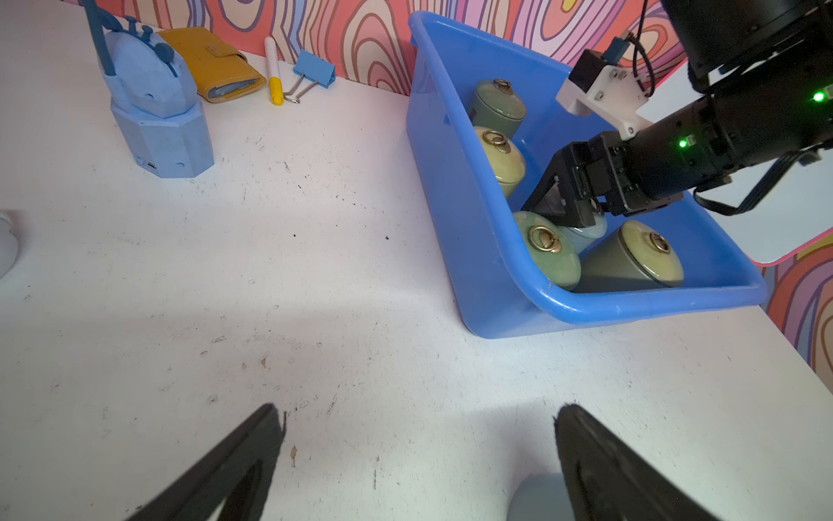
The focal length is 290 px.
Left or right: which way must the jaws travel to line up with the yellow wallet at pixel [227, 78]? left
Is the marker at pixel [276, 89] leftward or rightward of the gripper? left
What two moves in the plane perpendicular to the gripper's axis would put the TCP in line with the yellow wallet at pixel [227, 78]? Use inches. 8.6 to the left / 4.2 up
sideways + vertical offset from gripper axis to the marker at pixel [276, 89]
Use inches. 7.0 to the left / 3.8 up
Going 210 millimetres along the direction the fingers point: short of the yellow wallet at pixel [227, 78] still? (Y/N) Y
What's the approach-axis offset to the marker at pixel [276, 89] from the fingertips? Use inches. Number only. 13.8
